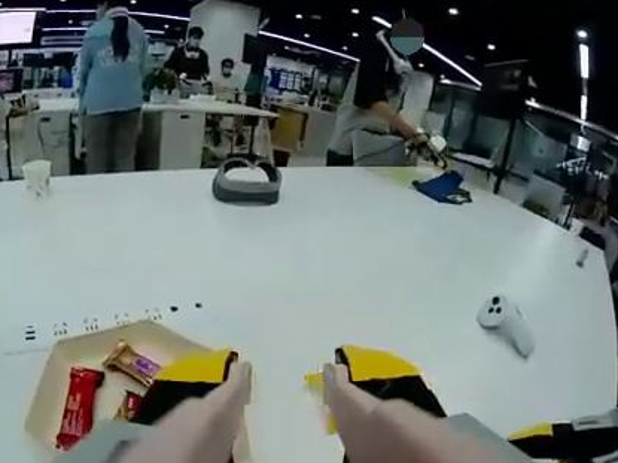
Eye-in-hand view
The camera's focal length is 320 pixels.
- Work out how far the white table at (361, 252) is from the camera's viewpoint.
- 63.8 centimeters
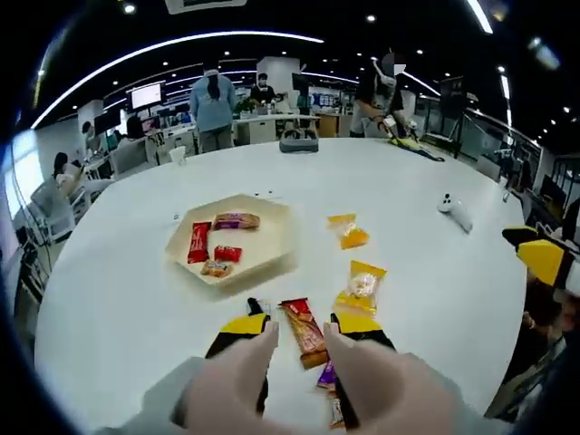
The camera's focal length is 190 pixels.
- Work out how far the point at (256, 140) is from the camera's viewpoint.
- 249.6 centimeters
